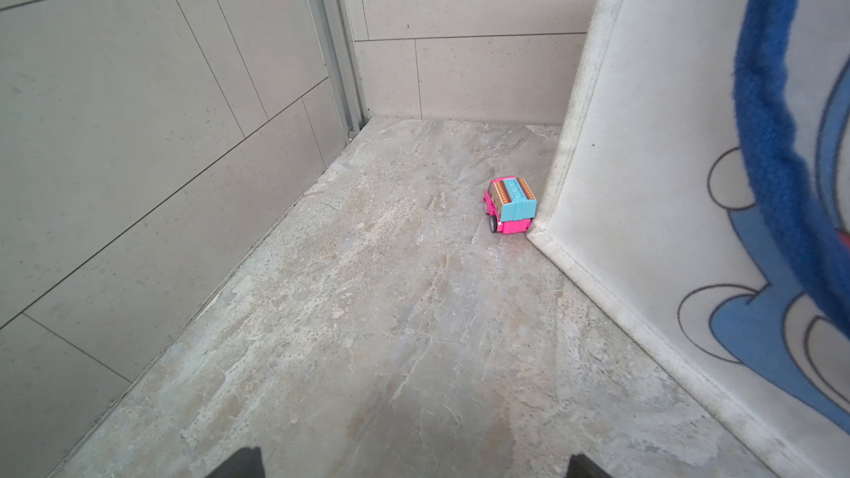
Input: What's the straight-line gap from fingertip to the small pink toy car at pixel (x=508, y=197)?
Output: 7.0 inches.
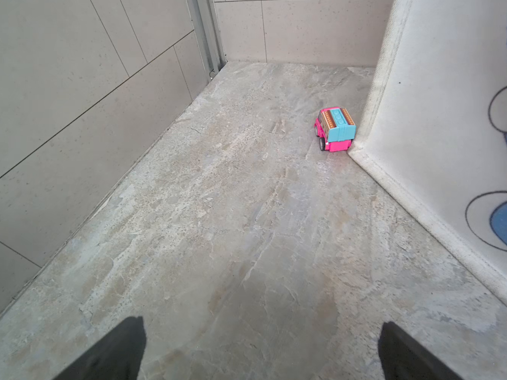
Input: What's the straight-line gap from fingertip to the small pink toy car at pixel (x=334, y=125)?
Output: 6.9 inches.
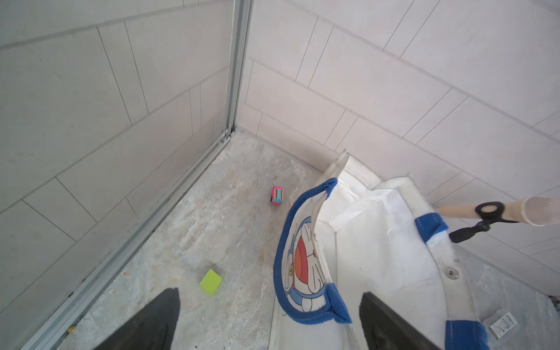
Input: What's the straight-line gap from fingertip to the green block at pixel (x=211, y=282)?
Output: 11.8 inches.
